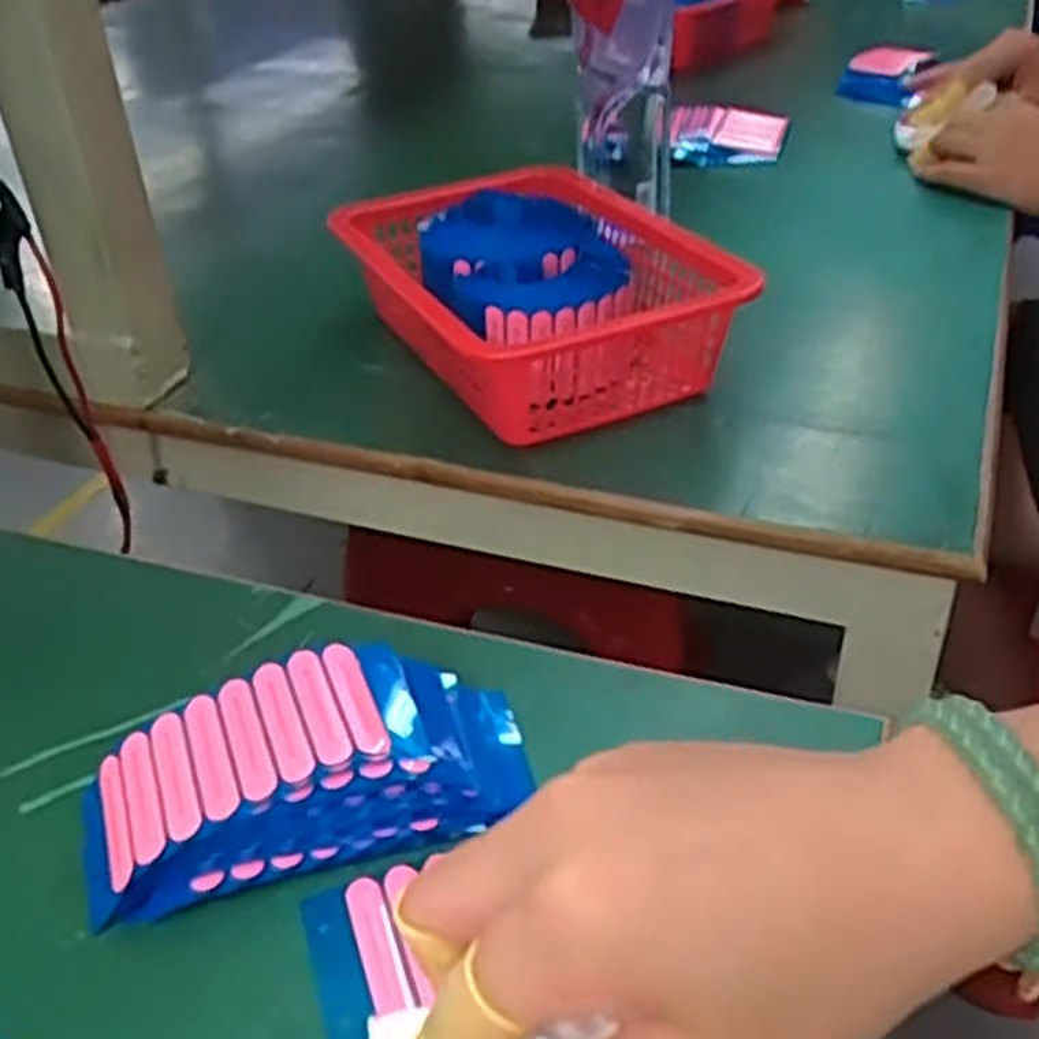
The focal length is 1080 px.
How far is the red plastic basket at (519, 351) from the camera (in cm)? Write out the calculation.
Edge pixels: (401, 340), (755, 266)
True size ≈ 19.4 cm
Size in pixels = √((755 - 401)² + (340 - 266)²) = 362 px
Distance = focal length × true size / size in pixels = 1080 × 19.4 / 362 = 57.9 cm
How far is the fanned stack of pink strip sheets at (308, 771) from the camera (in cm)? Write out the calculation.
Edge pixels: (84, 828), (512, 711)
True size ≈ 14.1 cm
Size in pixels = √((512 - 84)² + (828 - 711)²) = 444 px
Distance = focal length × true size / size in pixels = 1080 × 14.1 / 444 = 34.3 cm
